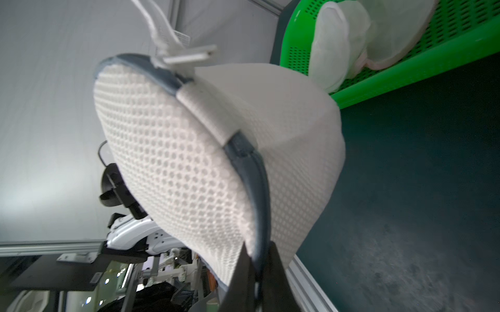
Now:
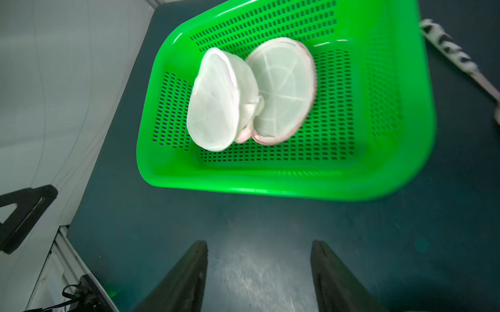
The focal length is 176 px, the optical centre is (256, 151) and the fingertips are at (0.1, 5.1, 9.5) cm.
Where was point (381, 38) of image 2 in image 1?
out of view
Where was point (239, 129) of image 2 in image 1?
[352, 60]
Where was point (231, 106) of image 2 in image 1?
[343, 43]
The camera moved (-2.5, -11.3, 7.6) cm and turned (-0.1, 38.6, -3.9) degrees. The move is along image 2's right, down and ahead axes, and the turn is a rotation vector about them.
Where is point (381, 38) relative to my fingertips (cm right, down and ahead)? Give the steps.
In image 1: out of view, so can't triangulate
Estimated depth: about 20.3 cm
Right of the camera: about 14.4 cm
Down from the camera: about -12.3 cm
From the fingertips = (right, down, depth) - fingertips = (14.4, -12.3, 20.3) - (0.1, 5.1, 9.5) = (14.3, -17.4, 10.8) cm
If I closed now, would that point be between the fingertips? no
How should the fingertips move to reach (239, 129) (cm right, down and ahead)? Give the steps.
In image 1: (352, 60)
Lens distortion: small, but non-square pixels can throw off triangulation
Estimated depth: about 28.0 cm
Right of the camera: about -2.6 cm
Down from the camera: about -3.3 cm
From the fingertips = (right, down, depth) - fingertips = (-2.6, -3.3, 28.0) - (0.1, 5.1, 9.5) = (-2.7, -8.4, 18.5) cm
If I closed now, would that point be between the fingertips? no
